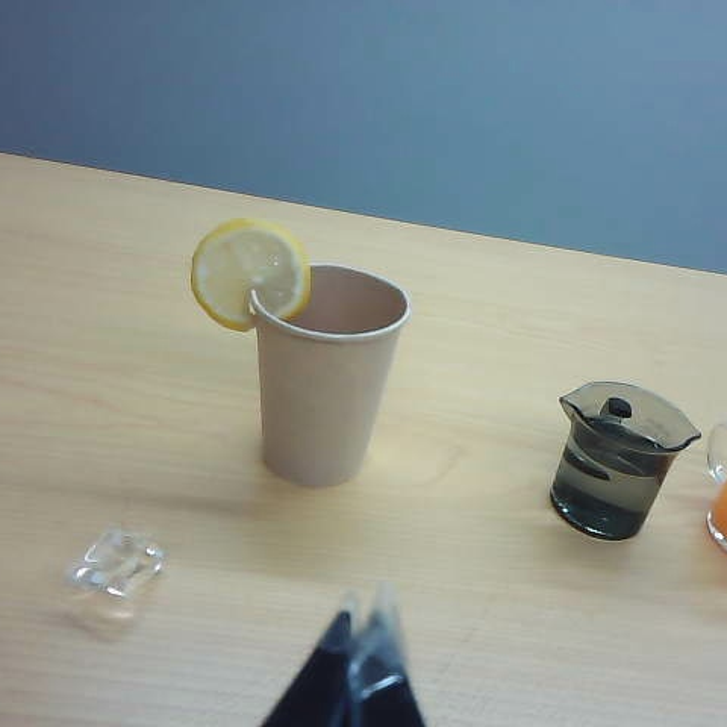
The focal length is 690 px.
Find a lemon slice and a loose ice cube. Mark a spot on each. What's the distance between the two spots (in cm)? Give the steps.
Lemon slice: pixel (249, 271), depth ≈ 30.4 cm
Loose ice cube: pixel (114, 565), depth ≈ 28.0 cm
Gap in the image plane ≈ 13.2 cm
Depth gap = 30.4 − 28.0 = 2.4 cm
Distance = √(gap in the image plane² + depth gap²) = √(13.2² + 2.4²) = 13.4 cm
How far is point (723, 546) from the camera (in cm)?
35.4
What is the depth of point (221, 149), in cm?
67.6
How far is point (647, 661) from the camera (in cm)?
28.8
